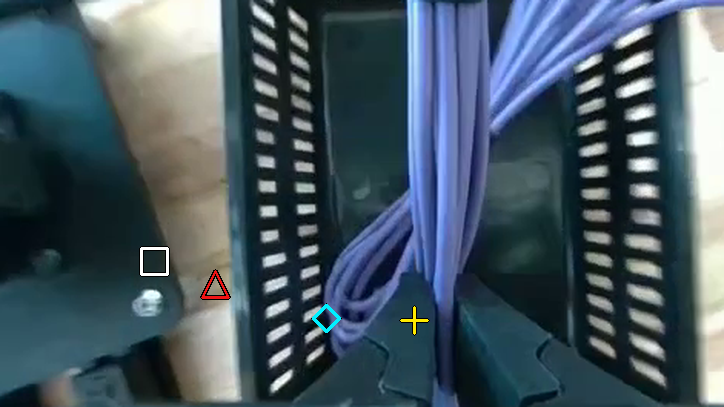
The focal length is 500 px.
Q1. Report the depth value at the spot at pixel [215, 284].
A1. It's about 19.6 cm away.

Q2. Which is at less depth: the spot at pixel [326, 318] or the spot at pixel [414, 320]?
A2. The spot at pixel [414, 320] is nearer the lens.

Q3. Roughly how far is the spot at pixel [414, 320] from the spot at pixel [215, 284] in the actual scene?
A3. About 13.6 cm.

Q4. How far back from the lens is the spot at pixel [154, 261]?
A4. 17.3 cm, roughly.

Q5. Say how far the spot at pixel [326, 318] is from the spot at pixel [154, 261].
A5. ~6.2 cm

